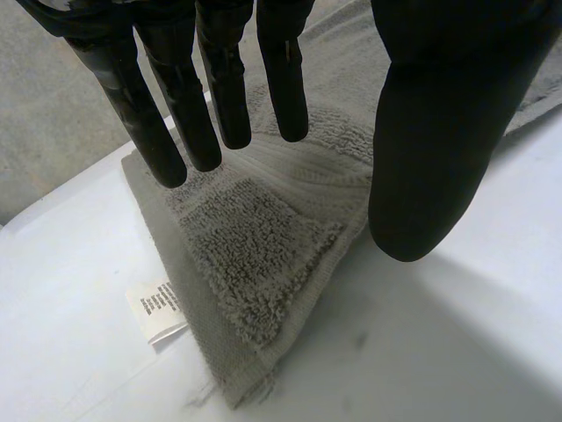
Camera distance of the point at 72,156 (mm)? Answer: 573 millimeters
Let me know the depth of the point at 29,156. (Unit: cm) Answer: 54.9 centimeters
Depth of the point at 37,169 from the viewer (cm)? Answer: 55.9 centimeters
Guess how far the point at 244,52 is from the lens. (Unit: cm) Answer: 62.6 centimeters
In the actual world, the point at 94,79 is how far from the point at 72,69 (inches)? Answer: 1.3 inches
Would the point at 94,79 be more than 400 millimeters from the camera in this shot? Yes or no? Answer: Yes
